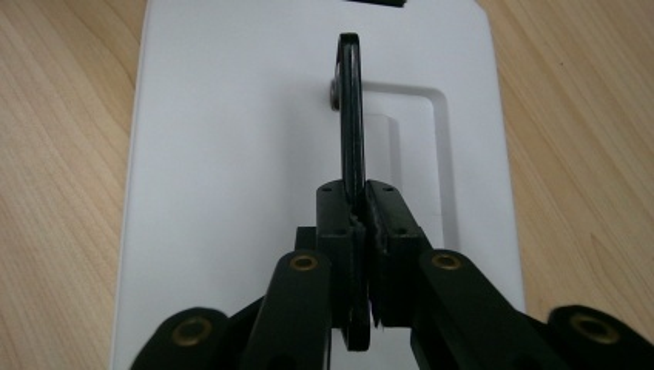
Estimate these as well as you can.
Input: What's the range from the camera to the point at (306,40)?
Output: The point at (306,40) sits 159 mm from the camera.
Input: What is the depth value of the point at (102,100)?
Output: In this image, the depth of the point at (102,100) is roughly 161 mm.
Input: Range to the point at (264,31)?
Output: Judging by eye, the point at (264,31) is 156 mm from the camera.
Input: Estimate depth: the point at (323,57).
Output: The point at (323,57) appears at a camera distance of 160 mm.
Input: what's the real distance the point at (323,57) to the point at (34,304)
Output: The distance of the point at (323,57) from the point at (34,304) is about 166 mm.
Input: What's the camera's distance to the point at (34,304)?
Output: Looking through the camera, the point at (34,304) is about 141 mm away.
